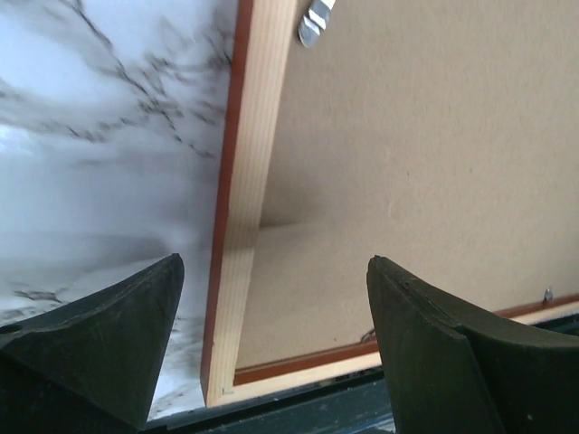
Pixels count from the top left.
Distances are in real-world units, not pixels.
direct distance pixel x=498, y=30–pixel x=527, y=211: 140 millimetres
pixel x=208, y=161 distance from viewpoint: 145 millimetres
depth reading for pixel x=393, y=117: 169 millimetres
